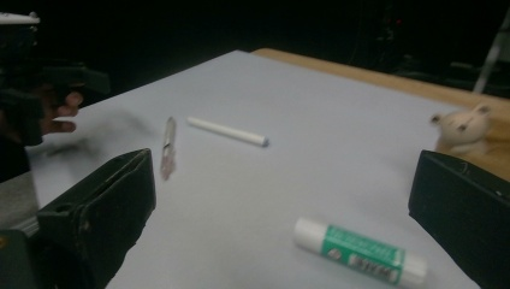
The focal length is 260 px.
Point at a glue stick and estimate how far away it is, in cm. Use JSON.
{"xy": [375, 258], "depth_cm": 19.0}
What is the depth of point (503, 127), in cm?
33.1
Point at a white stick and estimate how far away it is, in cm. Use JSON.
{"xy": [239, 135], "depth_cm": 36.4}
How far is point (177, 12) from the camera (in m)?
0.98
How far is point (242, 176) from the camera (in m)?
0.31
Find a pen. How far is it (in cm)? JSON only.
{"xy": [168, 148], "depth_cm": 37.2}
